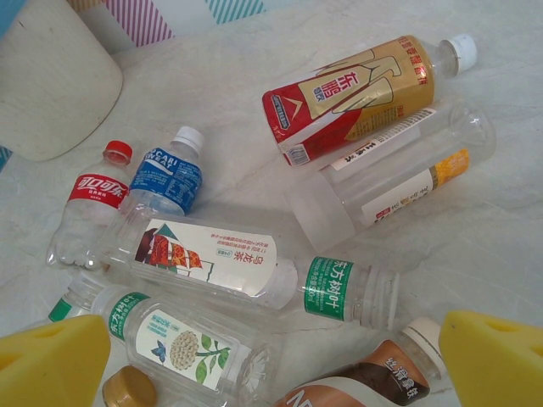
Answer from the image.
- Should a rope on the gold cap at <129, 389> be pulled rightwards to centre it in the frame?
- yes
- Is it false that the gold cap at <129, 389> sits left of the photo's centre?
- no
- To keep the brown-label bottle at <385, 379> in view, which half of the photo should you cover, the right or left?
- left
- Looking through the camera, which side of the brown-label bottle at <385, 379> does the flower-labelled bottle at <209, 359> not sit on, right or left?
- right
